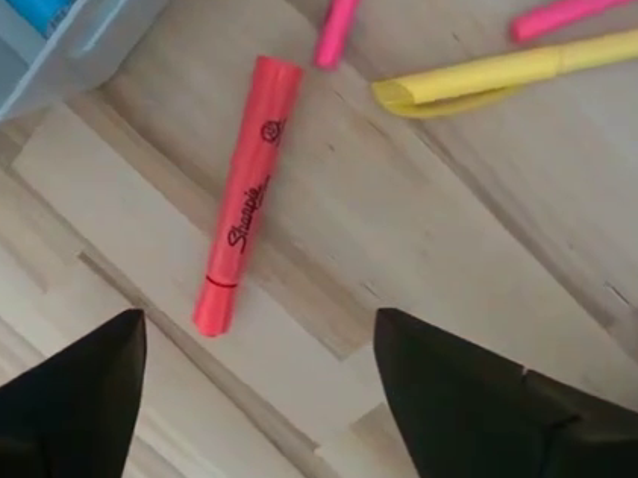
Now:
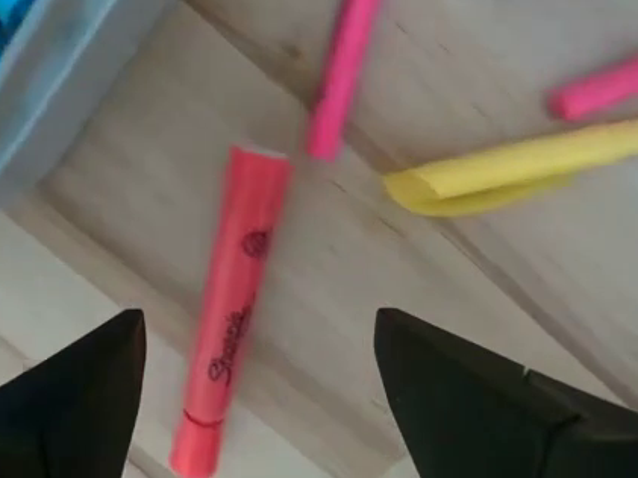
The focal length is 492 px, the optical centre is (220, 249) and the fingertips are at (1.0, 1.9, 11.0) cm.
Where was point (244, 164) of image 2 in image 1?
[265, 69]
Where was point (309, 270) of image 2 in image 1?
[313, 165]
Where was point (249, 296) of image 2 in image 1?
[264, 176]
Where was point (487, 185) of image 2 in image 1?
[455, 93]
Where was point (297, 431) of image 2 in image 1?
[296, 303]
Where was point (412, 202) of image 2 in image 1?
[394, 105]
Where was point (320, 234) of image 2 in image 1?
[322, 134]
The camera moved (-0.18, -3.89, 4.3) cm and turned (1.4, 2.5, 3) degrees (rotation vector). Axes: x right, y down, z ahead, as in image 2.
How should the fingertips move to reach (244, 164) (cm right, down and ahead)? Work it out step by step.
In image 1: (265, 69)
Lens distortion: small
With the camera's turn undone = (265, 69) rotated by (-1.4, -2.5, -3) degrees = (234, 81)
Disparity in y = 81 − 164 = -83 px
Pixels from centre = 81 − 249 = -168 px
Depth = (focal length × move down − pixels from centre × move ahead) ÷ disparity = (492 × (-3.89) − (-168) × 4.3) ÷ (-83) = (-1913.88 − (-722.4)) ÷ (-83) = -1191.48 ÷ (-83) = 14.4 cm
Right of the camera = (x − centre x) × depth ÷ focal length = (244 − 220) × 14.4 ÷ 492 = 0.7 cm
Down from the camera = (y − centre y) × depth ÷ focal length = (164 − 249) × 14.4 ÷ 492 = -2.5 cm
Offset = (right, down, depth) − fingertips = (0.7, -2.5, 14.4) − (1.0, 1.9, 11.0) = (-0.3, -4.4, 3.4) cm
Between the fingers? no
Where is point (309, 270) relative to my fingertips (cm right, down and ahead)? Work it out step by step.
In image 1: (313, 165)
Lens distortion: small
With the camera's turn undone = (313, 165) rotated by (-1.4, -2.5, -3) degrees = (286, 174)
Disparity in y = 174 − 270 = -96 px
Pixels from centre = 174 − 249 = -75 px
Depth = (focal length × move down − pixels from centre × move ahead) ÷ disparity = (492 × (-3.89) − (-75) × 4.3) ÷ (-96) = (-1913.88 − (-322.5)) ÷ (-96) = -1591.38 ÷ (-96) = 16.6 cm
Right of the camera = (x − centre x) × depth ÷ focal length = (309 − 220) × 16.6 ÷ 492 = 3.0 cm
Down from the camera = (y − centre y) × depth ÷ focal length = (270 − 249) × 16.6 ÷ 492 = 0.7 cm
Offset = (right, down, depth) − fingertips = (3.0, 0.7, 16.6) − (1.0, 1.9, 11.0) = (2.0, -1.2, 5.6) cm
Between the fingers? no
